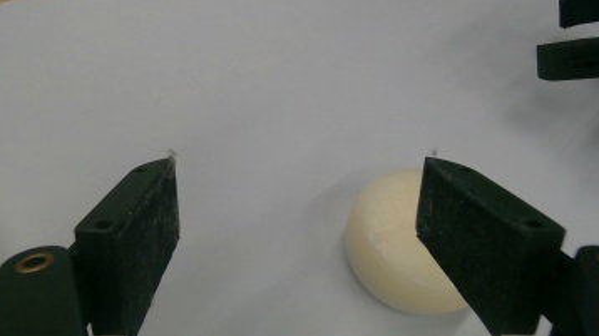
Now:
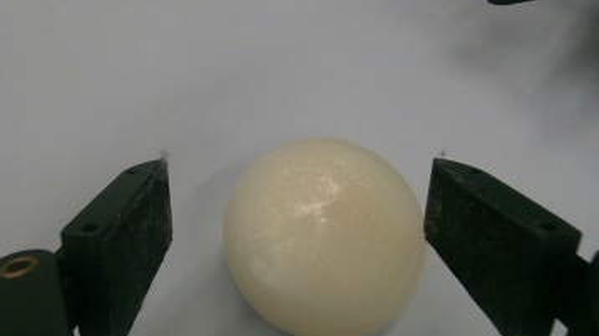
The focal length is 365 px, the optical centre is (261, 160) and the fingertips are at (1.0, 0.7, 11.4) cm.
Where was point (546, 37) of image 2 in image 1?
[586, 110]
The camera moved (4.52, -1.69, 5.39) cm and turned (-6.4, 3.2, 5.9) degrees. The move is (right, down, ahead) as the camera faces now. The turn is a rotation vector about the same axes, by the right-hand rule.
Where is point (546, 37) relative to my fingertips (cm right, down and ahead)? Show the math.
Match in image 1: (586, 110)
Lens distortion: small
Without the rotation = (586, 110) rotated by (6.4, -3.2, -5.9) degrees = (550, 39)
Shift in x = 550 - 546 = 4 px, too small to triangulate
Depth by eye ≈ 21.4 cm
Right of the camera ≈ 16.9 cm
Down from the camera ≈ -7.3 cm
From the fingertips = (right, down, depth) - fingertips = (16.9, -7.3, 21.4) - (1.0, 0.7, 11.4) = (15.9, -8.0, 10.0) cm
Between the fingers? no
